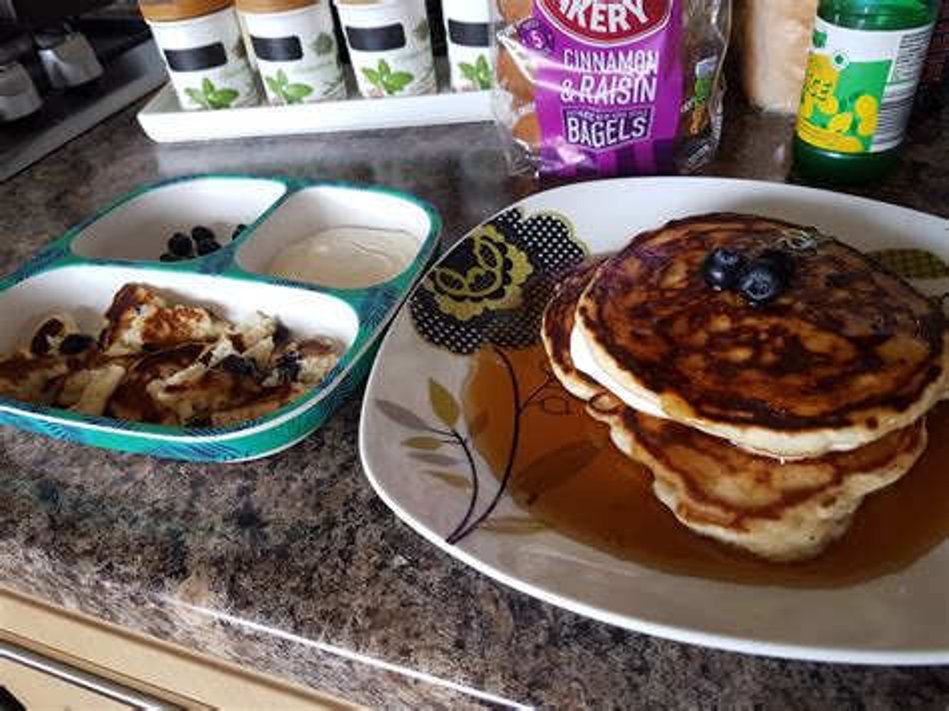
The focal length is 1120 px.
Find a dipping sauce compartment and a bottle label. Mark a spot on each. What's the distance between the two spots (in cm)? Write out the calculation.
Dipping sauce compartment: pixel (339, 237), depth ≈ 55.9 cm
Bottle label: pixel (859, 87), depth ≈ 50.9 cm
Offset across the image ≈ 25.0 cm
Depth offset = 55.9 - 50.9 = 5.0 cm
Distance = √(offset across the image² + depth offset²) = √(25.0² + 5.0²) = 25.5 cm
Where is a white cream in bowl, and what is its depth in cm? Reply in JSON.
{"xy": [347, 257], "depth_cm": 54.6}
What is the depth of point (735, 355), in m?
0.42
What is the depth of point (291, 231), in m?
0.56
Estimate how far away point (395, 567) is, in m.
0.42
